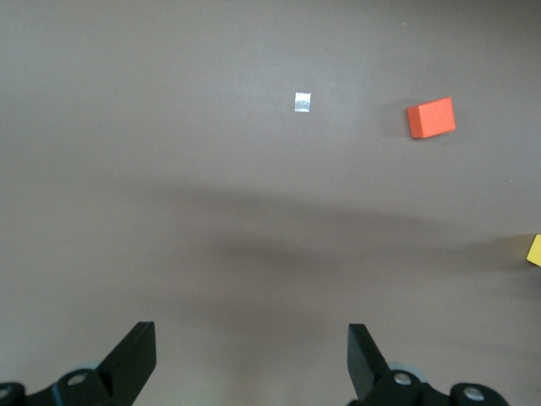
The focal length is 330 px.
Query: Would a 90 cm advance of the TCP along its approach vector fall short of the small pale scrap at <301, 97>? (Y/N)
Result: N
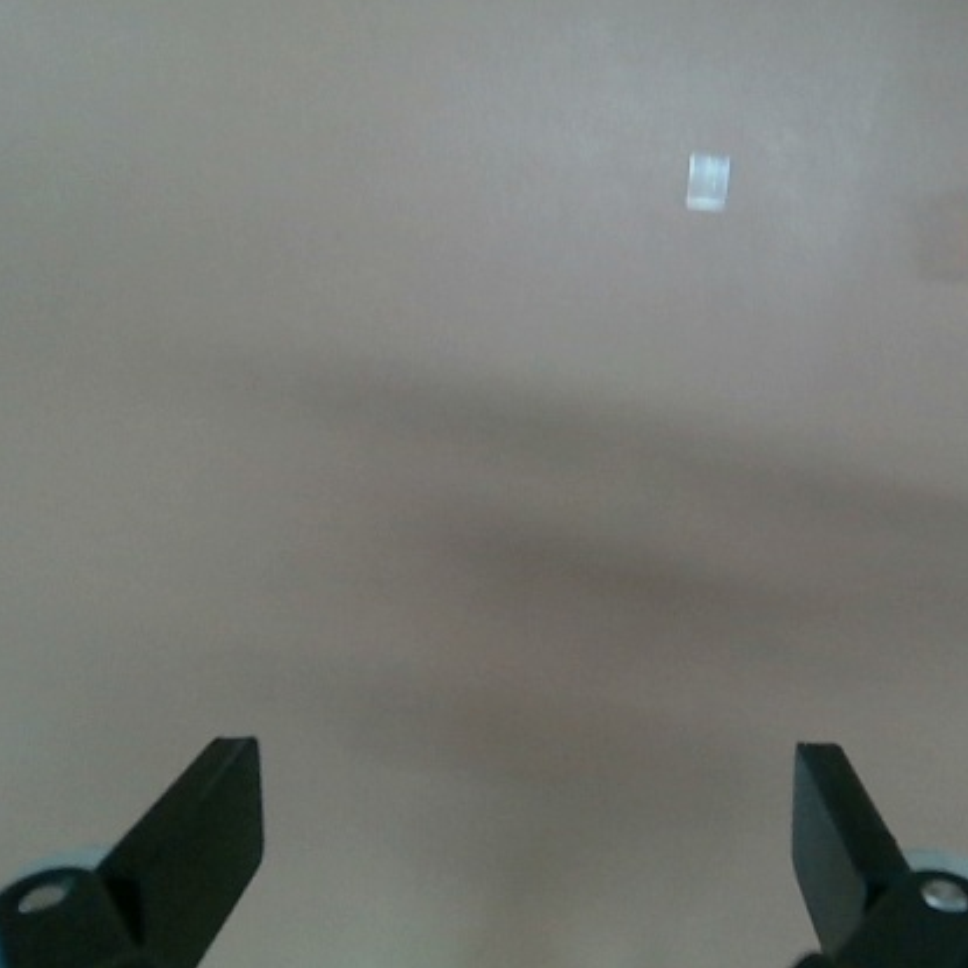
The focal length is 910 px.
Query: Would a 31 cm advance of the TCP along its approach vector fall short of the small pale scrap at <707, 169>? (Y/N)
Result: Y
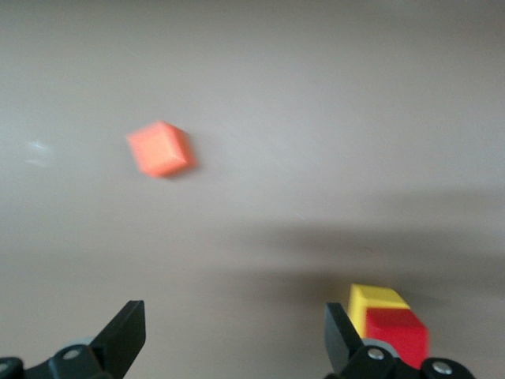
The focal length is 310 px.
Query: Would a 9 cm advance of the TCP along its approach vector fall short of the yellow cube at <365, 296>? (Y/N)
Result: Y
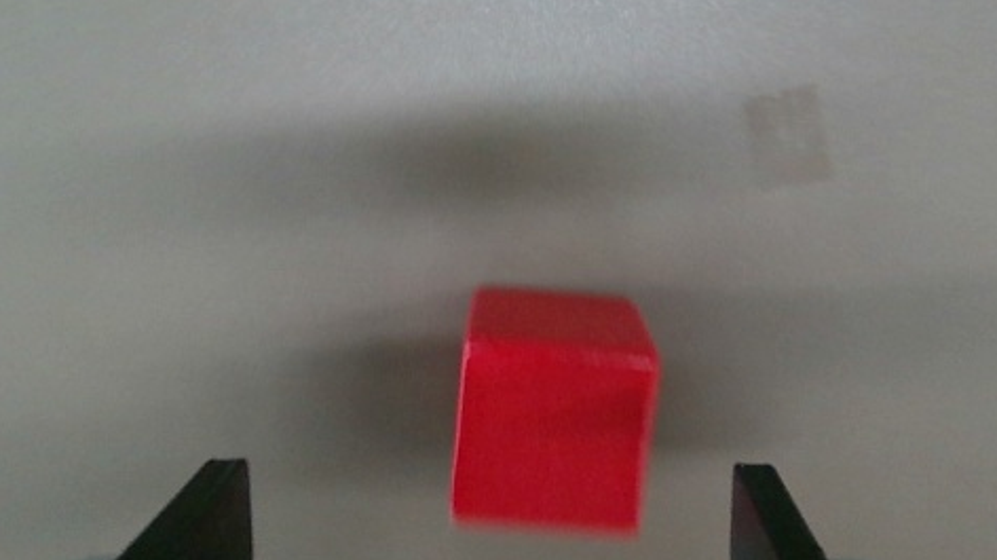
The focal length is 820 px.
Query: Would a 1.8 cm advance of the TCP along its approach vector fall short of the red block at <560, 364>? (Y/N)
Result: Y
